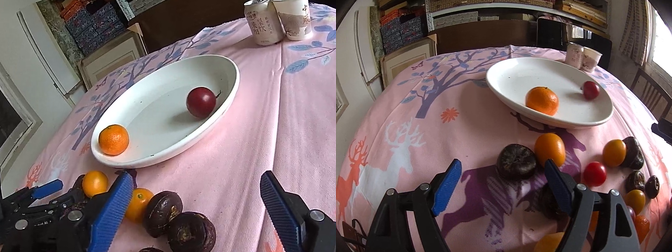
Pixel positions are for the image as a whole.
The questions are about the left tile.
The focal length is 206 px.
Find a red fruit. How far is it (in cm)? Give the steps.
Pixel: (201, 102)
Edge pixels: (190, 113), (212, 91)
Apparent span = √((212 - 190)² + (113 - 91)²) = 31 px
True span ≈ 4.0 cm
Distance from the camera = focal length · true span / apparent span = 206 · 4.0 / 31 = 26.6 cm
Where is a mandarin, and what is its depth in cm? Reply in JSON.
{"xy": [113, 139], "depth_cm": 26.6}
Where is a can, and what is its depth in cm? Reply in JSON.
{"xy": [262, 22], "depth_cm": 33.5}
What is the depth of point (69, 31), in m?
1.370
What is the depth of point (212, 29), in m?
0.586
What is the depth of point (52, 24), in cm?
122.0
